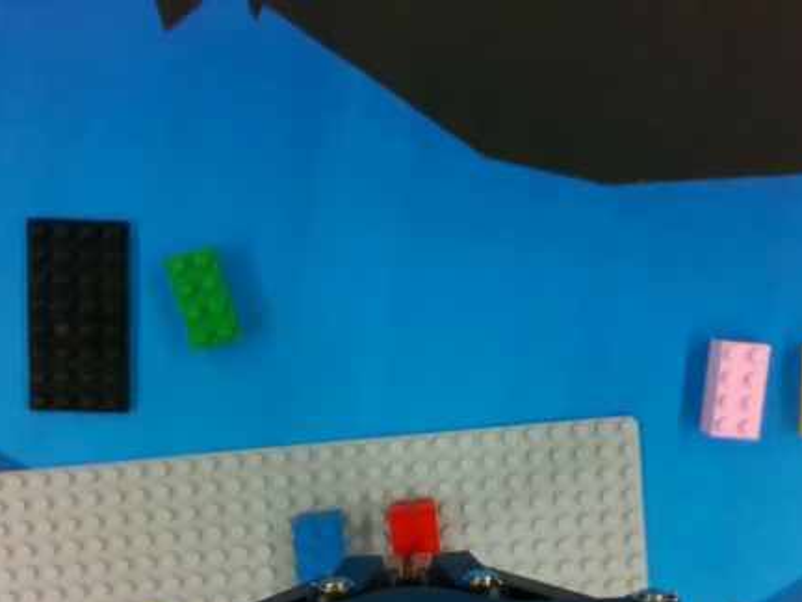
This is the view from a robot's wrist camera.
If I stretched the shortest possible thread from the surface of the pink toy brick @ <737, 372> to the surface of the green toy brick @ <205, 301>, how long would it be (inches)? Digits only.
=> 6.1
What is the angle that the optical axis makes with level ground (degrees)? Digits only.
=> 87
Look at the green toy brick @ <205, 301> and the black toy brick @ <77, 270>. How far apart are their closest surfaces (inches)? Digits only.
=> 0.6
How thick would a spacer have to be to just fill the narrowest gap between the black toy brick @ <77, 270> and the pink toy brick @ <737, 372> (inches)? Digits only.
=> 7.5
